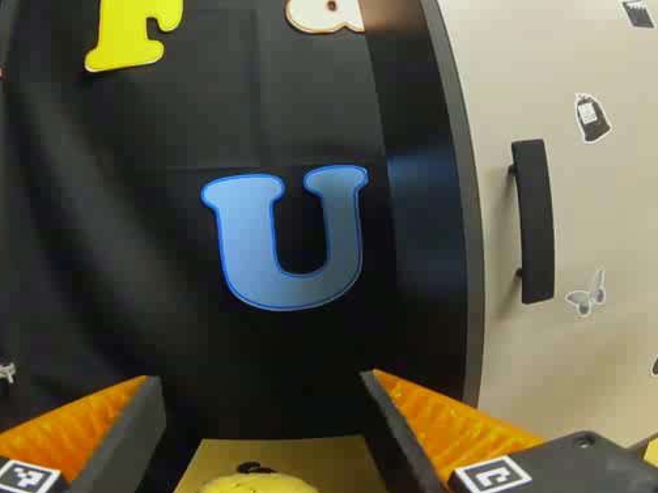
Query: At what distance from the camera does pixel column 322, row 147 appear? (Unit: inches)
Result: Somewhere near 31.3 in.
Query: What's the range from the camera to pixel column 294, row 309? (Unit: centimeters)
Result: I'd say 81.4 cm.
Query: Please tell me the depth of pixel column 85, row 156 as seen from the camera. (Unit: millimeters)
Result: Its depth is about 705 mm.
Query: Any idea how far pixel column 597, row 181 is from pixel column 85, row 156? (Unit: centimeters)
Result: They're about 83.1 cm apart.
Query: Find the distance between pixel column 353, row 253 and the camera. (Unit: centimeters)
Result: About 81.8 cm.
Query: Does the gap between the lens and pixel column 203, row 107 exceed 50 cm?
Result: yep
